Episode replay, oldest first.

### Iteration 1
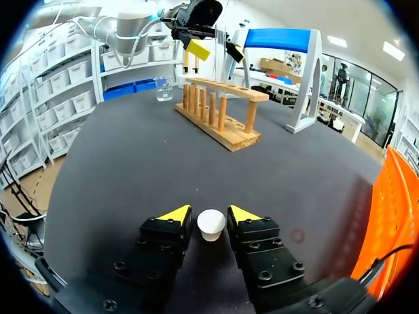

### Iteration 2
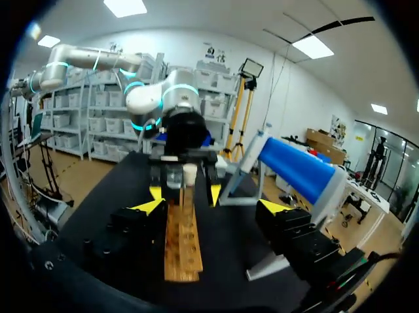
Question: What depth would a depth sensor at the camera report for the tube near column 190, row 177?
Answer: 8.2 inches

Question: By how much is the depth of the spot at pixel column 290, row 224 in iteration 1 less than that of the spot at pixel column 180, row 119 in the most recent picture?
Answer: 3.6 inches

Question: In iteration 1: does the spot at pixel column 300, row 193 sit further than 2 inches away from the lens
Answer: Yep

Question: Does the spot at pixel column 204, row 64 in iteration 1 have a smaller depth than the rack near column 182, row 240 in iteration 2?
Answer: Nope

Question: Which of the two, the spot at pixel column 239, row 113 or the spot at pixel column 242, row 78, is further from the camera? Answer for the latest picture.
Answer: The spot at pixel column 239, row 113

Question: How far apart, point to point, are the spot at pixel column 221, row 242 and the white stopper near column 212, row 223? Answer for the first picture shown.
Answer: 1.1 inches

